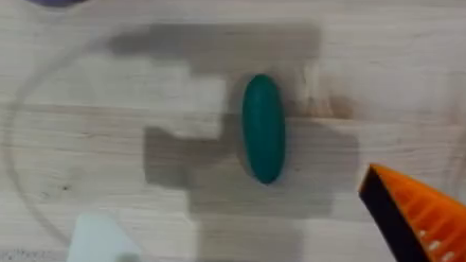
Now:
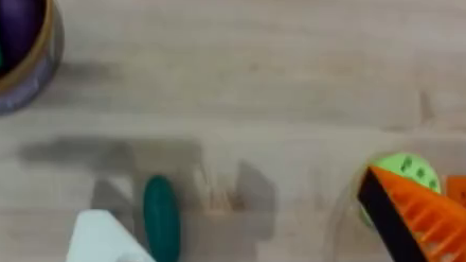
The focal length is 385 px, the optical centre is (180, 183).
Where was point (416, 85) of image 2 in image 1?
out of view
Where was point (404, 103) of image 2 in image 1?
out of view
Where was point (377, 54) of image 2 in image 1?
out of view
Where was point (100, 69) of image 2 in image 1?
out of view
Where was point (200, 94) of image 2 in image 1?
out of view
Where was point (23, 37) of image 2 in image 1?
out of view
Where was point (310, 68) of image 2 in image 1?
out of view
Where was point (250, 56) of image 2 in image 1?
out of view
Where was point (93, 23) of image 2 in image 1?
out of view
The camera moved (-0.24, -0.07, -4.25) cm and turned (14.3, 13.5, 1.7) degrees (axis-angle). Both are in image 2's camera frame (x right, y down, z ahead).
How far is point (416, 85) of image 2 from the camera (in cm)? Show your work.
Same point in image 1: out of view, so can't triangulate
Depth by eye: about 46.5 cm
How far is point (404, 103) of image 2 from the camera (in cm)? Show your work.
Same point in image 1: out of view, so can't triangulate
Depth by eye: about 45.9 cm
